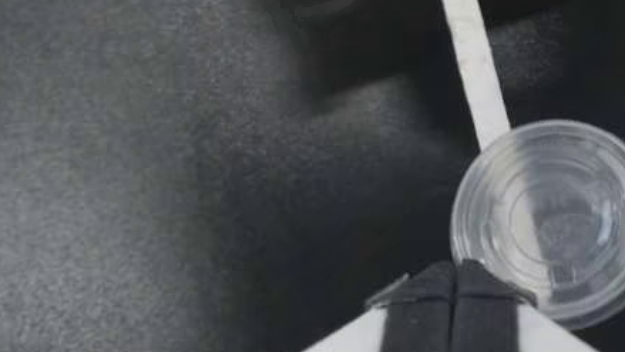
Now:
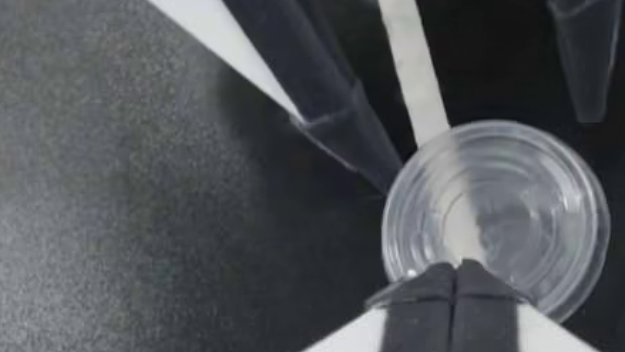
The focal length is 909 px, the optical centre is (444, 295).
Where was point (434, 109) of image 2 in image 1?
[496, 108]
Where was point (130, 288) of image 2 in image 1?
[201, 268]
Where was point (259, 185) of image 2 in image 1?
[327, 175]
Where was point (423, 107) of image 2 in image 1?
[485, 106]
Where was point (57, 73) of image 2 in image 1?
[134, 63]
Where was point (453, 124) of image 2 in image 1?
[515, 125]
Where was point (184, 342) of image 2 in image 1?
[252, 321]
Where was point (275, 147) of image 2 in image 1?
[342, 139]
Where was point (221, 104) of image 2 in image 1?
[291, 97]
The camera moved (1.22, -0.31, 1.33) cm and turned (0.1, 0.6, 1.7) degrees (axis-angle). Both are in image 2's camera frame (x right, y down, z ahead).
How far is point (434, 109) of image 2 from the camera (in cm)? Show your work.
Match in image 1: (496, 108)
Lens distortion: small
Corrected for the turn = (496, 108) rotated by (-0.1, -0.6, -1.7) degrees = (481, 108)
Shift in x = 481 - 434 = 47 px
Pixels from centre = 481 - 444 = 37 px
Depth = (focal length * move right - pixels from centre * move ahead) / shift = (909 * 1.22 - 37 * 1.33) / 47 = (1108.98 - 49.21) / 47 = 1059.77 / 47 = 22.5 cm
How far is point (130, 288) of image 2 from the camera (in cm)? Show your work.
Match in image 1: (201, 268)
Lens distortion: small
Corrected for the turn = (201, 268) rotated by (-0.1, -0.6, -1.7) degrees = (190, 277)
Shift in x = 190 - 130 = 60 px
Pixels from centre = 190 - 444 = -254 px
Depth = (focal length * move right - pixels from centre * move ahead) / shift = (909 * 1.22 - (-254) * 1.33) / 60 = (1108.98 - (-337.82)) / 60 = 1446.8 / 60 = 24.1 cm
